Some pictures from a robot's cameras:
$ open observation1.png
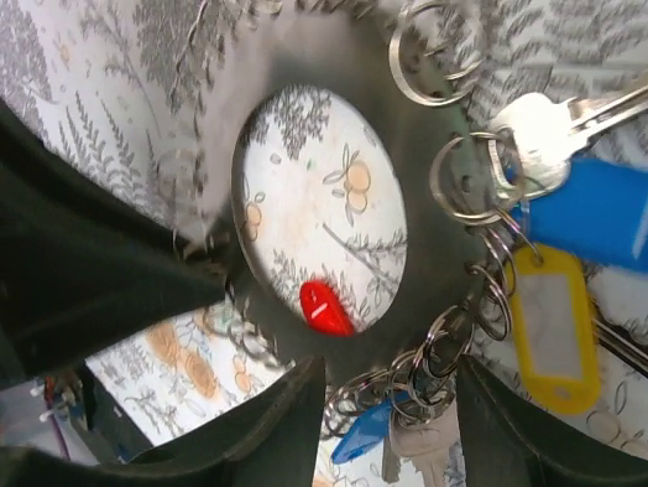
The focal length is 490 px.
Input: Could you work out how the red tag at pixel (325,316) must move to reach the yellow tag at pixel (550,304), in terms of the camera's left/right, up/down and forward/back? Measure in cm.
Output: 6.8 centimetres to the right; 0.5 centimetres up; 5.5 centimetres back.
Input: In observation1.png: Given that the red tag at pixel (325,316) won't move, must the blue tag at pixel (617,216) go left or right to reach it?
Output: Left.
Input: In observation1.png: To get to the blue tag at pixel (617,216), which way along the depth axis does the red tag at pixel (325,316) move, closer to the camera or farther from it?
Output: Closer.
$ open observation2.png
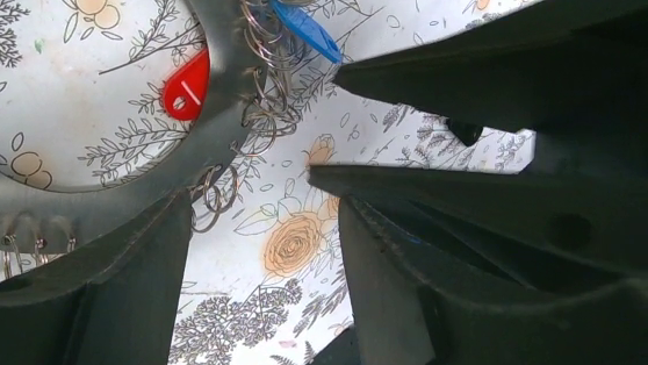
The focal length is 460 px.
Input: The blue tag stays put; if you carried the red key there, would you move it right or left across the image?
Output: Right.
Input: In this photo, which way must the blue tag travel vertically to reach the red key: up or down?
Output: Down.
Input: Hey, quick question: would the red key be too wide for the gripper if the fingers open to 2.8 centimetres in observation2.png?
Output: No.
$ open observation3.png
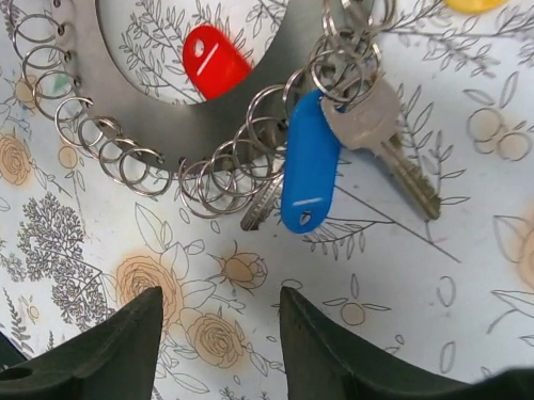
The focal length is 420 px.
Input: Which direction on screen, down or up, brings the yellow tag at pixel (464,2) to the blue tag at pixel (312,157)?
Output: Down.
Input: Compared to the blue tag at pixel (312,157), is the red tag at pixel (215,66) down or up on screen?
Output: Up.
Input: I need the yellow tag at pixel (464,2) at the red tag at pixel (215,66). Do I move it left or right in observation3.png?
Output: Left.
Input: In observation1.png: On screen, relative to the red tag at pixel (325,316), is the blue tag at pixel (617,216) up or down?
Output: Up.
